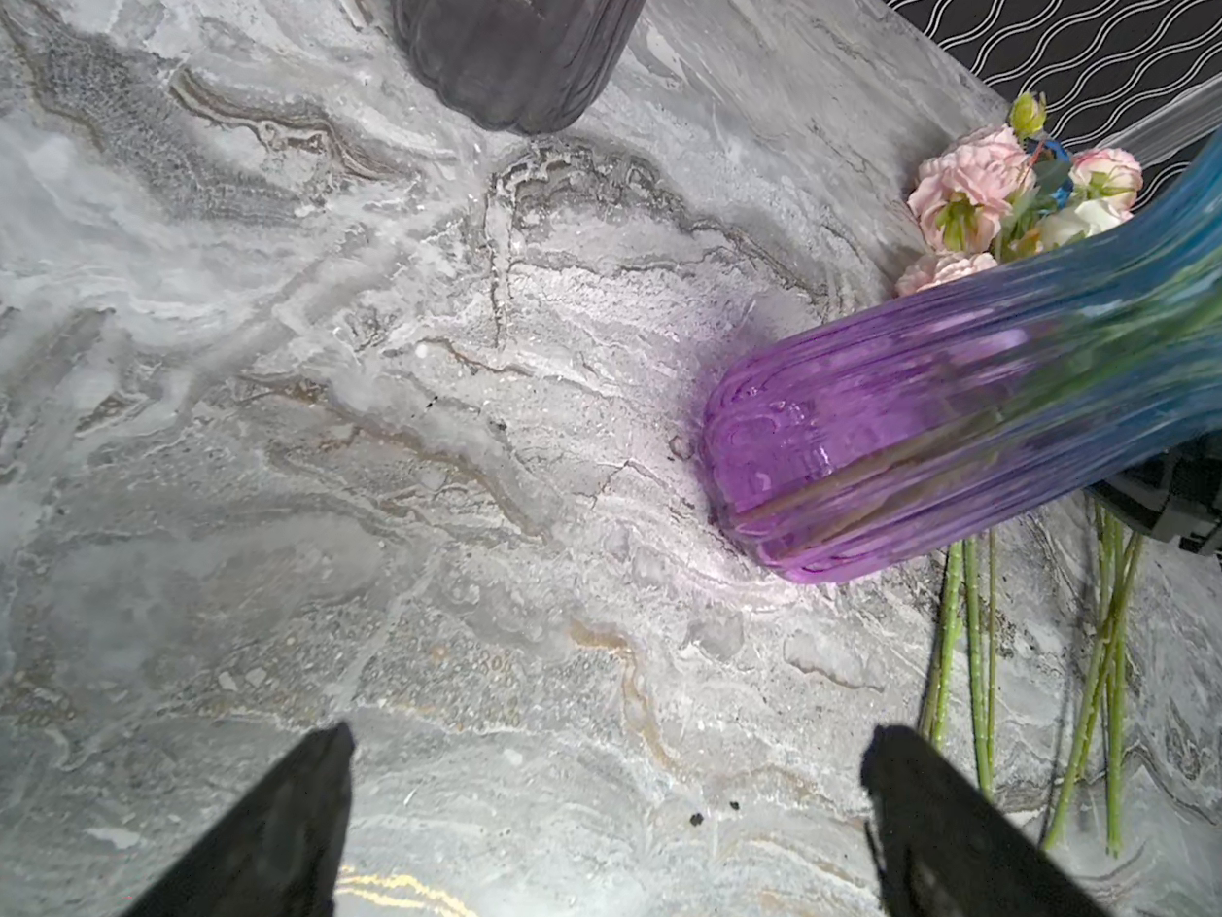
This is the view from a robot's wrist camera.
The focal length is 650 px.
Question: With columns numbered from the left edge, is the column shift that would bring the pink bloom located at (976, 176) to the centre positive or negative?
Answer: negative

Question: Compared with the spot now at the image centre, does the pink bloom located at (976, 176) slip out of the picture earlier or later when the camera turns left?
Answer: earlier

